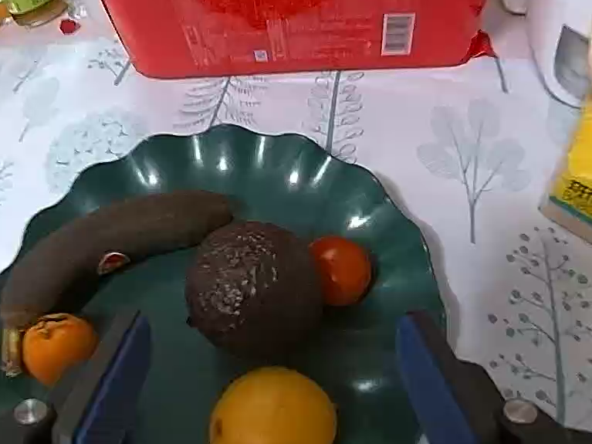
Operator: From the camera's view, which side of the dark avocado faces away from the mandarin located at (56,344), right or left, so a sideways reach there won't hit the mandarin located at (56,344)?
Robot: right
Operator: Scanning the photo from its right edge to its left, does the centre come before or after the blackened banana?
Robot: before
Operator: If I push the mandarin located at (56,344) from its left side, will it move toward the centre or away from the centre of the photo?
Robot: toward the centre
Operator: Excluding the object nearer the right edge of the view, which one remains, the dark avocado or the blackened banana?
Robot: the blackened banana
